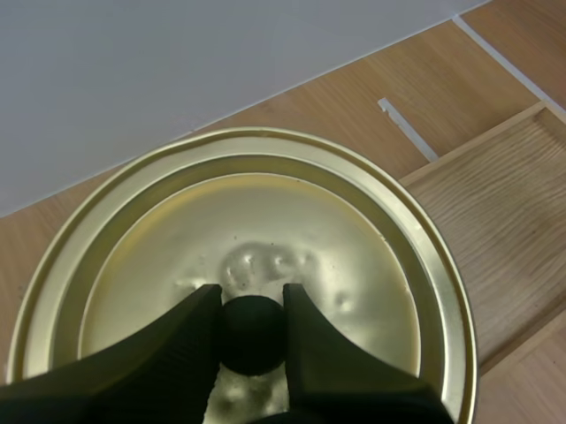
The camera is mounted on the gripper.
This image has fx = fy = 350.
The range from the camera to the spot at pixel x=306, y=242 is 5.9 in.
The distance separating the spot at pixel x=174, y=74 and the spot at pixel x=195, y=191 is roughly 8.7 in.
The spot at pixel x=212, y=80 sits 13.0 in from the camera.
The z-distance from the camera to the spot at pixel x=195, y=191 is 5.9 in.
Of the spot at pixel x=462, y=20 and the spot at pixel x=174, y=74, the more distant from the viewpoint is the spot at pixel x=462, y=20.
